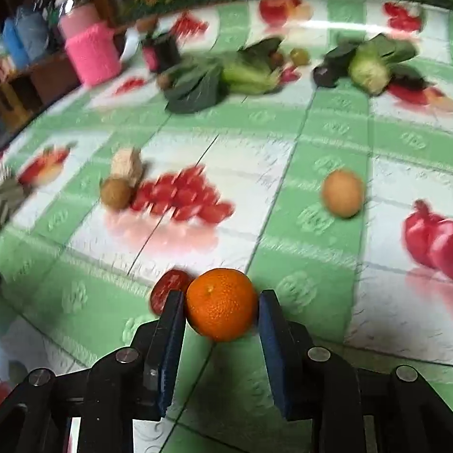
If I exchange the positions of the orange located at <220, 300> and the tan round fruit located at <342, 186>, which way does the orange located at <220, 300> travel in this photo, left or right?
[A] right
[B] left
[A]
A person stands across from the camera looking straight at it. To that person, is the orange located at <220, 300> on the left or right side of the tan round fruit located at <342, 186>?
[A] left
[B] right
[B]
